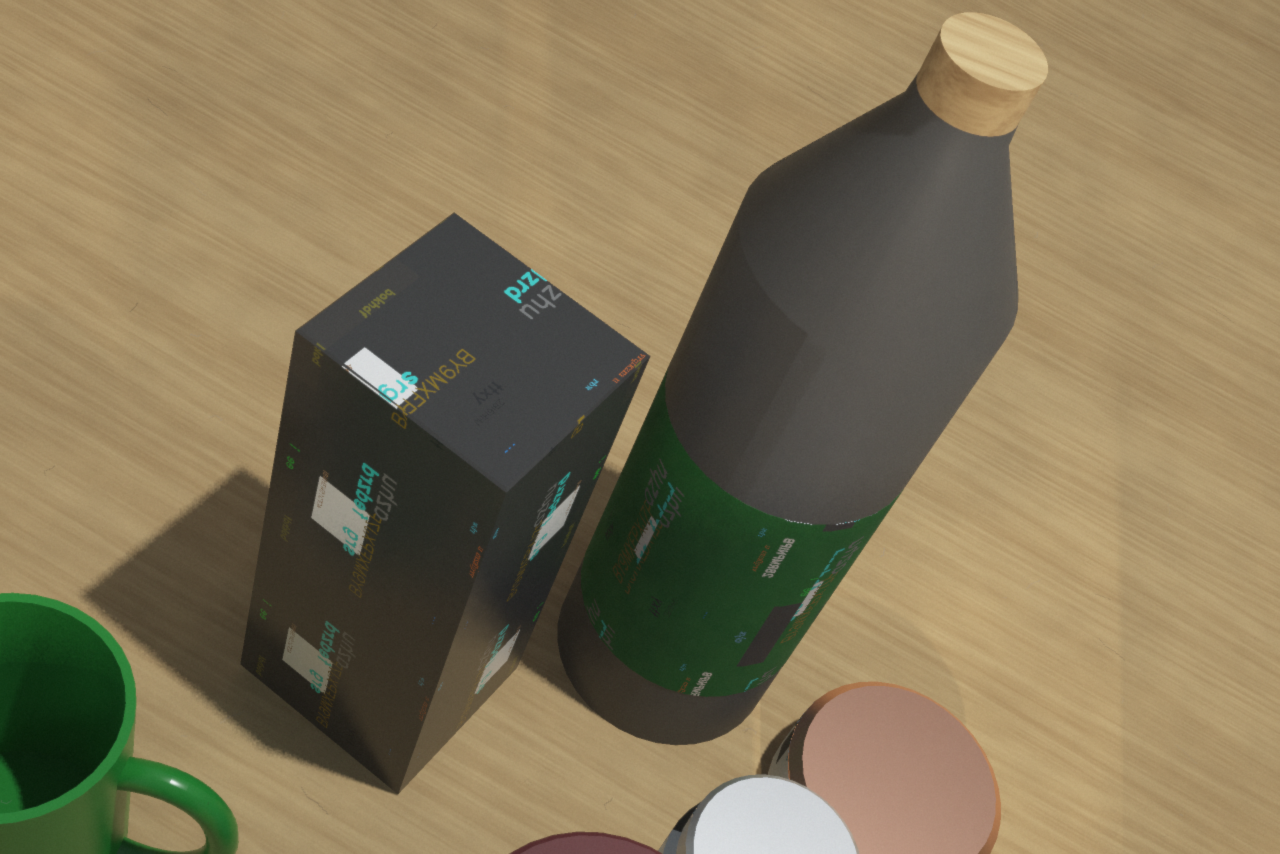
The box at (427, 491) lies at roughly 0.467 meters from the camera.
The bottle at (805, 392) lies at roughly 0.471 meters from the camera.
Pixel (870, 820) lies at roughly 0.597 meters from the camera.
